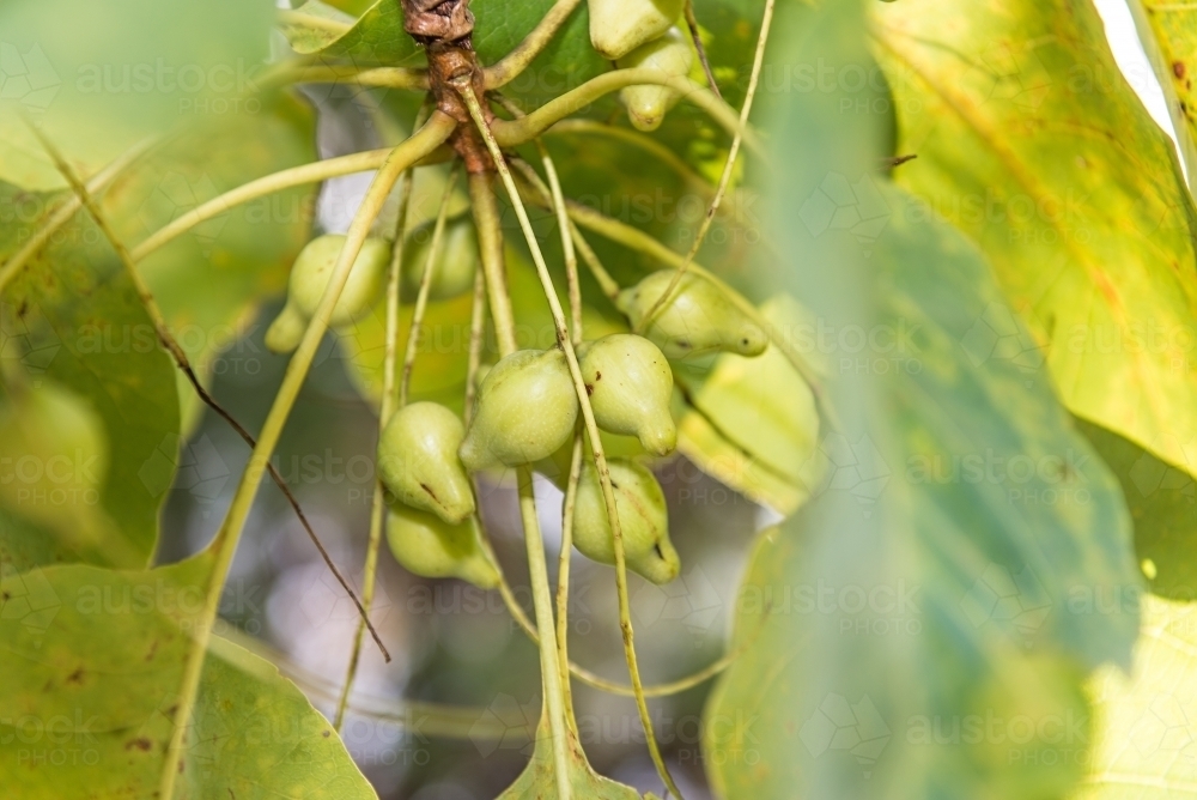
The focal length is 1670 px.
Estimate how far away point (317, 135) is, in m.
0.276
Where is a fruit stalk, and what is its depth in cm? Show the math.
Location: (381, 424)
Edge pixels: (338, 731), (424, 108)
Span in the image = √((424 - 338)² + (731 - 108)²) = 629 px
Real span ≈ 8.1 cm
Depth = focal length · real span / span in the image = 1670 · 8.1 / 629 = 21.5 cm
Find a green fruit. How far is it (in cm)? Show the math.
Location: (692, 316)
Edge pixels: (620, 292), (767, 344)
Span in the image = √((767 - 620)² + (344 - 292)²) = 156 px
Real span ≈ 2.1 cm
Depth = focal length · real span / span in the image = 1670 · 2.1 / 156 = 22.5 cm
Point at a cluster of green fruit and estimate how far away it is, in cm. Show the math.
Location: (529, 408)
Edge pixels: (267, 344), (763, 351)
Span in the image = √((763 - 267)² + (351 - 344)²) = 496 px
Real span ≈ 6.2 cm
Depth = focal length · real span / span in the image = 1670 · 6.2 / 496 = 20.9 cm
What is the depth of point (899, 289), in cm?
17.4
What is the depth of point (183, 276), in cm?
26.6
